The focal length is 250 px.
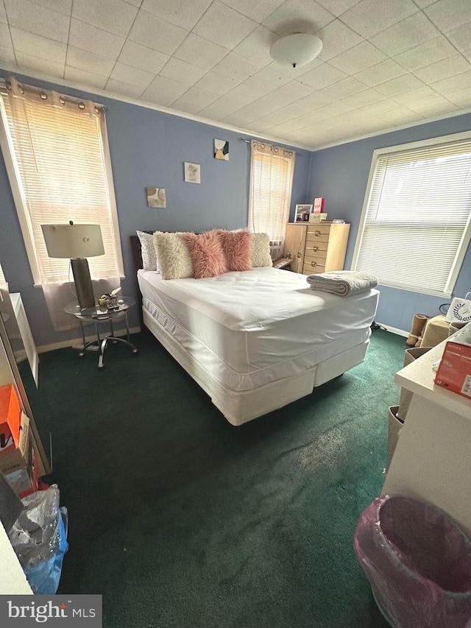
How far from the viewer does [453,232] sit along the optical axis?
2.64 metres

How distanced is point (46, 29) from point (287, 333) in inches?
92.8

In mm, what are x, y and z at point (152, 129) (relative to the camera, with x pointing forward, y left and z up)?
(2566, 856, 1910)

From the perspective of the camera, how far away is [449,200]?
8.65 ft

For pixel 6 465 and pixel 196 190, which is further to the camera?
pixel 196 190

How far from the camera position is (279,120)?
9.23ft

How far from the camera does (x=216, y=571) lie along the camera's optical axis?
0.95m

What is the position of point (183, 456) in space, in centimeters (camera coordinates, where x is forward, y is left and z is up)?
(142, 30, -81)

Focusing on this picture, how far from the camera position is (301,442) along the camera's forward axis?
5.03 feet

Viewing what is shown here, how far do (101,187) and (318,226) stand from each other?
2.67 m

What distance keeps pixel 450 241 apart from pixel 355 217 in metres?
1.15

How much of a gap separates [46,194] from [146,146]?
1084mm

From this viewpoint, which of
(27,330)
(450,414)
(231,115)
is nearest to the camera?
(450,414)

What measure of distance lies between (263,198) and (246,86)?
1.52 meters

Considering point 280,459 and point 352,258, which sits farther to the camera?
point 352,258

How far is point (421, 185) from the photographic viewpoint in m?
2.82

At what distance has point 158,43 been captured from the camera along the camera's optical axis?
1.61 m

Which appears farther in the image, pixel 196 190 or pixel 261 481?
pixel 196 190

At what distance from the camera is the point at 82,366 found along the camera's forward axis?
2244mm

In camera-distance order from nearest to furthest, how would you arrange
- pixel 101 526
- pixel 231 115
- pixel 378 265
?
pixel 101 526 → pixel 231 115 → pixel 378 265

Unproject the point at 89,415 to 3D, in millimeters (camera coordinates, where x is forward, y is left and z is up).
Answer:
(1697, 999, -695)

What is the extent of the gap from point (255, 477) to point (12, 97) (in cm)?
320

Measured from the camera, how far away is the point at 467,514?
70 centimetres
